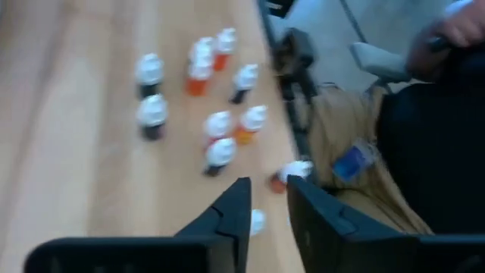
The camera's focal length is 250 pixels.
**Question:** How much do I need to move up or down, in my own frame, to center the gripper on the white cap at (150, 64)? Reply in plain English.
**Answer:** Offset is 1.8 inches up.

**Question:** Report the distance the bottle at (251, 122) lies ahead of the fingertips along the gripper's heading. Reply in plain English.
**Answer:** Still 4.2 inches.

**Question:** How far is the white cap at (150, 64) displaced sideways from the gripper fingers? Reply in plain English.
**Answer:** My estimate is 3.4 inches to the left.

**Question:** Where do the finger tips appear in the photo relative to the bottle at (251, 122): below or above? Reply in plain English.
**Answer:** In the photo, the finger tips are below the bottle at (251, 122).

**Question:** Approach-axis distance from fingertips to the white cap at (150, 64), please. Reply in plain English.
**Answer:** Something like 4.2 inches.

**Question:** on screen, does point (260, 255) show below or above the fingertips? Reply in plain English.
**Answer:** In the picture, point (260, 255) is below the fingertips.

